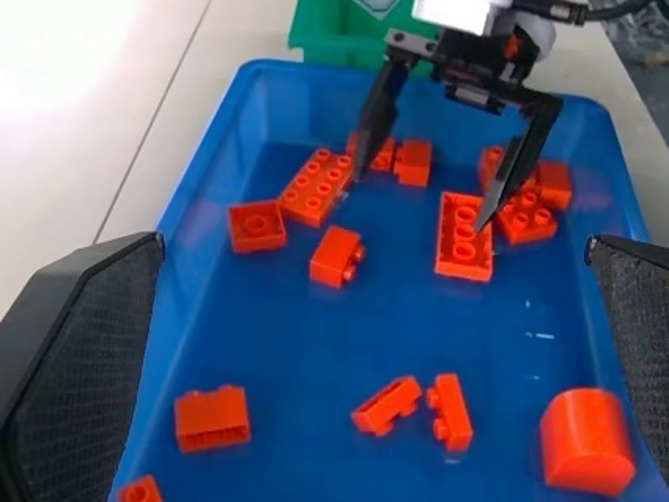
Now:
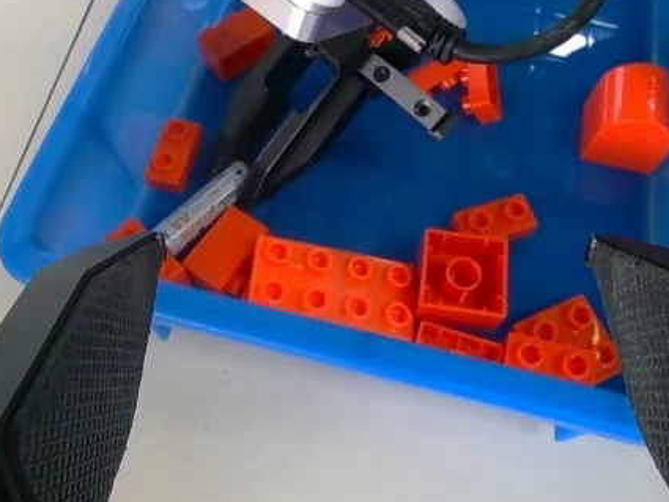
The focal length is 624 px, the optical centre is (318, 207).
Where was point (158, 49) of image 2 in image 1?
hidden
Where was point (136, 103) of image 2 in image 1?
hidden
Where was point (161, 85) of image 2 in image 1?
hidden
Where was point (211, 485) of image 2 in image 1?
out of view
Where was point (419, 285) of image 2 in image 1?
out of view
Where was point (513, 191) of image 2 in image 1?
out of view
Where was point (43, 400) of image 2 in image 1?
on the gripper
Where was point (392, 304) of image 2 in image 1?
out of view
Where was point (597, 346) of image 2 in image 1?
out of view
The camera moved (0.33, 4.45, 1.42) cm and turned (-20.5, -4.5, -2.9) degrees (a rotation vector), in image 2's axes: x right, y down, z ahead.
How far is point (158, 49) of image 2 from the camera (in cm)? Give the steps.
In image 1: hidden, so can't triangulate
Depth ≈ 23.6 cm
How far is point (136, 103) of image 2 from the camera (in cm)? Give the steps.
In image 1: hidden, so can't triangulate
Depth ≈ 22.6 cm
